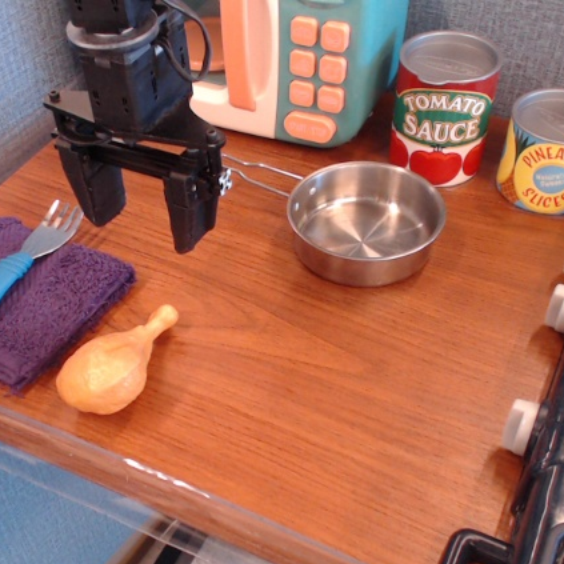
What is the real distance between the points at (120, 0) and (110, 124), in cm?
6.2
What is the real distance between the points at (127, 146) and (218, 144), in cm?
5.9
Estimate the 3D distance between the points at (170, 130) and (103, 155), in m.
0.048
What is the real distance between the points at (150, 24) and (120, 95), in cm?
3.3
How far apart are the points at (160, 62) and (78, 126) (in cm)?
6.1
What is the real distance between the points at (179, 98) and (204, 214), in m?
0.058
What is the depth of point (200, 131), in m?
0.371
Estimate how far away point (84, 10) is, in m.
0.339
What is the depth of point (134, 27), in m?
0.341
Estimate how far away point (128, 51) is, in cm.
34.2
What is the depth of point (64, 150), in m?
0.401
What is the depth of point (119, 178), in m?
0.435
